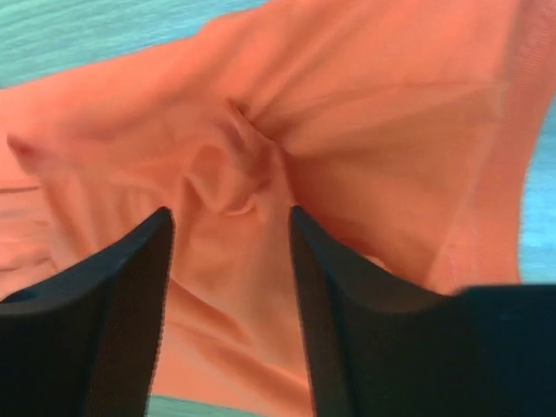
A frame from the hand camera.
- Before grasping the orange cloth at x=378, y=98, does the gripper need to go left? Reply YES or NO.
- NO
- if the hand moves 3in straight ahead, does it still fall short of the orange cloth
Reply YES or NO.
- NO
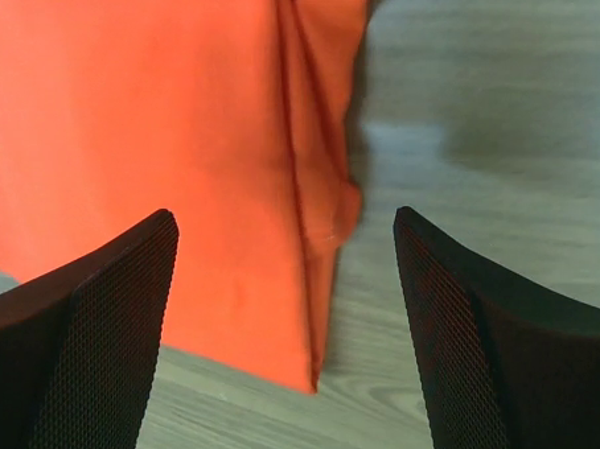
- Before grasping the orange cloth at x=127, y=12, does the gripper need to go left? Reply YES or NO.
- YES
- if the hand moves 4.5in straight ahead, does it still fall short of the orange cloth
Reply YES or NO.
- NO
